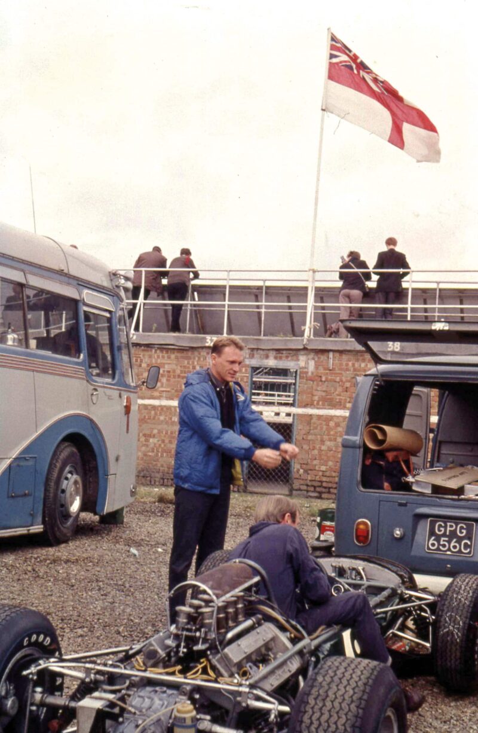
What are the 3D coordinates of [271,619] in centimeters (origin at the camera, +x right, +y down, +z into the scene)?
(14, 106, 390)

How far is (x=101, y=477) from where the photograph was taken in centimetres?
1040

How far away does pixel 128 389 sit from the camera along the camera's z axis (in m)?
11.3

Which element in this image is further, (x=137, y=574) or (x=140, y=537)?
(x=140, y=537)

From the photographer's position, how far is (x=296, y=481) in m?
16.6

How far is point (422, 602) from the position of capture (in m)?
5.05

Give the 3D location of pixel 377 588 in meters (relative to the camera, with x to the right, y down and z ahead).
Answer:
(0.76, 1.22, 5.12)

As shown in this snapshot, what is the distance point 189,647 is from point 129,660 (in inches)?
11.6

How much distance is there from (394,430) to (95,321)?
199 inches

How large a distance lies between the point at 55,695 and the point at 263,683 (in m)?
0.85

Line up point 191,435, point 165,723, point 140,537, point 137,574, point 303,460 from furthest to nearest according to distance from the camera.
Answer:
point 303,460 → point 140,537 → point 137,574 → point 191,435 → point 165,723

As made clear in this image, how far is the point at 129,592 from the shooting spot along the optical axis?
24.4 ft

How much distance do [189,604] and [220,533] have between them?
2.02m

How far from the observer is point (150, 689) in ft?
11.1

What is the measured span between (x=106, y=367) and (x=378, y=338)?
538cm

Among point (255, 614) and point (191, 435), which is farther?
point (191, 435)

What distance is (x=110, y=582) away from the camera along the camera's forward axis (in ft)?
25.9

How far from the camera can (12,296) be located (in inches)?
342

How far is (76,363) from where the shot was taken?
987 cm

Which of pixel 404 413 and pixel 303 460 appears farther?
pixel 303 460

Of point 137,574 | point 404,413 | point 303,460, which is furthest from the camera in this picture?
point 303,460

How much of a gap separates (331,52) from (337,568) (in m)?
14.4

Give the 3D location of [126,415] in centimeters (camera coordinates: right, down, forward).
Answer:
(-135, 58, 1121)
